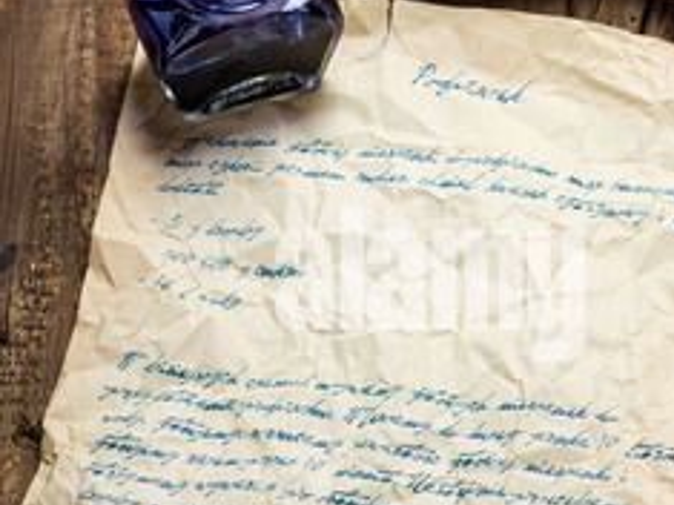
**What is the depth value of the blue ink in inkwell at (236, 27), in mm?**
~560 millimetres

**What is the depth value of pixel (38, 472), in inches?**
~22.8 inches

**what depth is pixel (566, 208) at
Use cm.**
~58.3 centimetres

